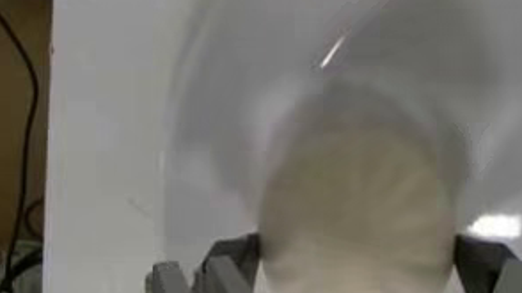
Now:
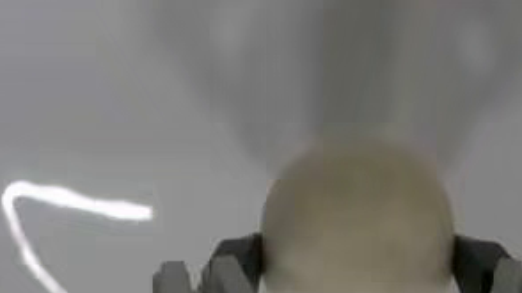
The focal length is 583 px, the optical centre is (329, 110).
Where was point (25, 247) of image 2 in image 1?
out of view
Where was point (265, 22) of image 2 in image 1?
out of view
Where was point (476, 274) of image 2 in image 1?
on the gripper
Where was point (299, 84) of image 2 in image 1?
out of view
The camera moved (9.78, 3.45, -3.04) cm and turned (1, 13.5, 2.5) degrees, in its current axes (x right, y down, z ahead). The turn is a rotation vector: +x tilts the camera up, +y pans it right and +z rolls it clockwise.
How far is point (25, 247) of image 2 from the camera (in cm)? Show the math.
Same point in image 1: out of view, so can't triangulate
Estimated depth ~ 27.9 cm
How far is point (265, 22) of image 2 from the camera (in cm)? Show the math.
Same point in image 1: out of view, so can't triangulate
Estimated depth ~ 28.5 cm
